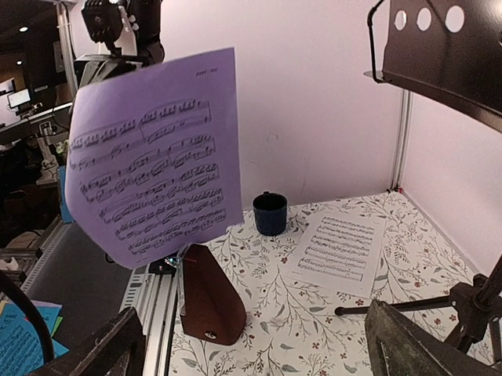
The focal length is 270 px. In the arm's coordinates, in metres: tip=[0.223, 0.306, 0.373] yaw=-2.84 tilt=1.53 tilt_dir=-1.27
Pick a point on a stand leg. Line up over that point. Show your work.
Stand leg: pixel (441, 301)
Where the gripper would land: below the picture
Gap right in the picture ≈ 0.187 m
Gap up in the picture ≈ 0.072 m
Picture right, in the arm's axes = (cos(yaw), sin(yaw)) = (cos(-2.84), sin(-2.84)) = (-0.955, -0.297)
Picture up, in the arm's axes = (-sin(yaw), cos(yaw)) = (0.297, -0.955)
Move = gap right · picture right + gap up · picture up = 0.187 · (-0.955, -0.297) + 0.072 · (0.297, -0.955) = (-0.157, -0.124) m
New position = tip + move = (0.223, 0.306) + (-0.157, -0.124) = (0.066, 0.182) m
Length of the move = √((-0.157)² + (-0.124)²) = 0.200 m
Lined up before moving (within 0.02 m)? 0.200 ≥ 0.02, so no
